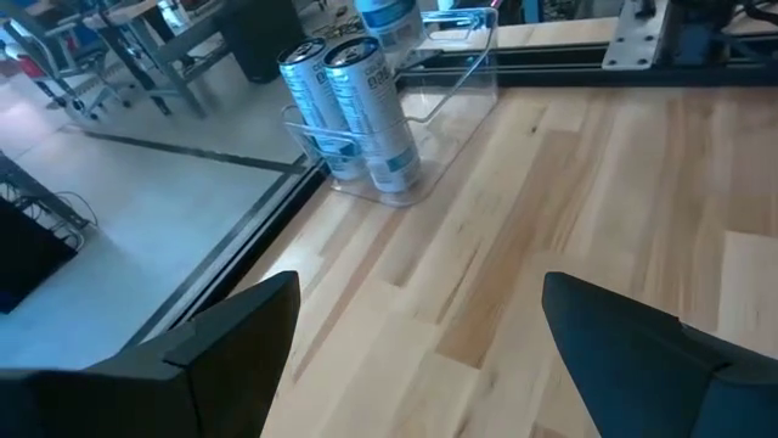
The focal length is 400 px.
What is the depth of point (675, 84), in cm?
42.7
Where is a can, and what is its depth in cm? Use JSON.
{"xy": [355, 61], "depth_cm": 34.3}
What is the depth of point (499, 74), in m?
0.531
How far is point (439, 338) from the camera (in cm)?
31.4
